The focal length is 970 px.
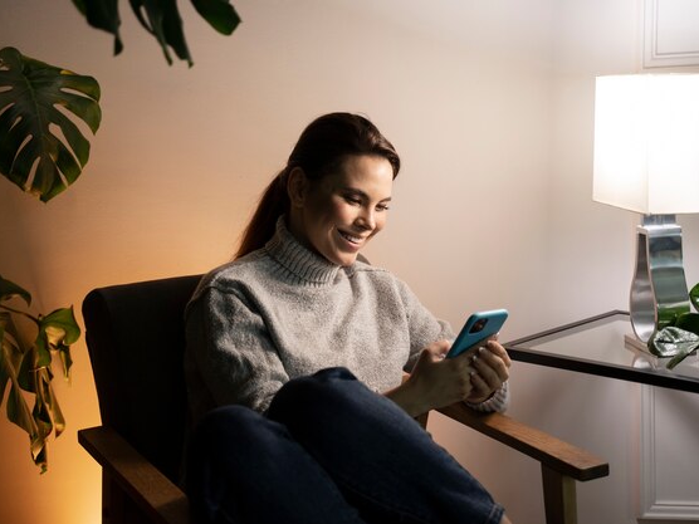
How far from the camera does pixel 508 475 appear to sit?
2.62 meters

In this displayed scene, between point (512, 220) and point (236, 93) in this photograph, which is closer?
point (236, 93)

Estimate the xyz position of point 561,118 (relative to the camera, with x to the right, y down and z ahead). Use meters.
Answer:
(0.54, -0.37, 2.47)

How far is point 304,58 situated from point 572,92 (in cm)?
73

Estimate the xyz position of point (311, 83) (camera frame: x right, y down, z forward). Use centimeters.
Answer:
(-9, -40, 216)

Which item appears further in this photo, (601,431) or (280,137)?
(601,431)

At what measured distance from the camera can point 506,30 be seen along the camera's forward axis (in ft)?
7.84

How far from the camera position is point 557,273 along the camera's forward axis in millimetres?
2533

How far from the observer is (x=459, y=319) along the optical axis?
2.47 meters

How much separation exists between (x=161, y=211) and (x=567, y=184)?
1062mm

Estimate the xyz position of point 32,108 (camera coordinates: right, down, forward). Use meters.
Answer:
(-0.53, -0.26, 1.62)

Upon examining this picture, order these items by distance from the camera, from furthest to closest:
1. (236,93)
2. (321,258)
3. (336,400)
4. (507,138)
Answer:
1. (507,138)
2. (236,93)
3. (321,258)
4. (336,400)

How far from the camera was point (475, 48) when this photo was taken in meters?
2.37

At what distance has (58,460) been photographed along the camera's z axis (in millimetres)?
2008

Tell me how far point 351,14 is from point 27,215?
0.84 m

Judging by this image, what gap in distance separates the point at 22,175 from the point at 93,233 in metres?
0.33

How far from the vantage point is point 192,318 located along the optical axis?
5.48 feet

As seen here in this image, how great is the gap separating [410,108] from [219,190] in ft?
1.71

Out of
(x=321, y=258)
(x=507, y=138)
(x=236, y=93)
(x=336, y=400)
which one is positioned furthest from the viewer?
(x=507, y=138)

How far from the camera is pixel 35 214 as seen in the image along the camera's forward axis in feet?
6.22

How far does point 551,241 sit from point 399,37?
0.68 meters

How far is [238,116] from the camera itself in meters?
2.08

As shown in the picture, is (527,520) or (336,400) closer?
(336,400)
